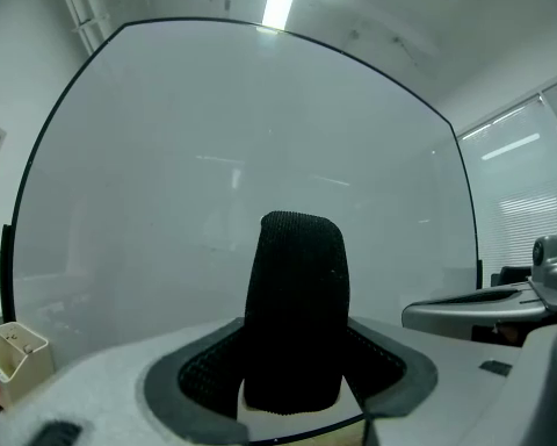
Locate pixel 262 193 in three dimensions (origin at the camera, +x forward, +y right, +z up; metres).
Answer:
(0.233, -0.021, 0.040)

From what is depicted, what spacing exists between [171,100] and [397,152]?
1.448ft

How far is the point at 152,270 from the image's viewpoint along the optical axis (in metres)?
0.19

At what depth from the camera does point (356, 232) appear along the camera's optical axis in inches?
10.19

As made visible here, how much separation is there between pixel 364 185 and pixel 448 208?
32.1 centimetres

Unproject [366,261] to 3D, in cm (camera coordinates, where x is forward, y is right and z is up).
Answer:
(25.4, 13.9, -6.1)

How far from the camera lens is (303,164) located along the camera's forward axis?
0.26 metres

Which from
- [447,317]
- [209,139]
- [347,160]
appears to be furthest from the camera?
[347,160]

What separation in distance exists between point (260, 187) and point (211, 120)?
0.421 ft

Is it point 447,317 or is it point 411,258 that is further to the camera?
point 411,258

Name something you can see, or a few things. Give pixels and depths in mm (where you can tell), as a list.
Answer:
- whiteboard (152, 193): 199 mm
- white box (11, 352)

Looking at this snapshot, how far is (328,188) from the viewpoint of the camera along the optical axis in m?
0.26

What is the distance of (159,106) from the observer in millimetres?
218

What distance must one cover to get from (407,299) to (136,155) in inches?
19.94

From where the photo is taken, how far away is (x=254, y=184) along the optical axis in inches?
9.15

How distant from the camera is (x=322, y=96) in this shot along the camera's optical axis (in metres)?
0.30

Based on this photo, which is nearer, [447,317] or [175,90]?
[447,317]

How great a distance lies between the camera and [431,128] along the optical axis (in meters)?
0.41
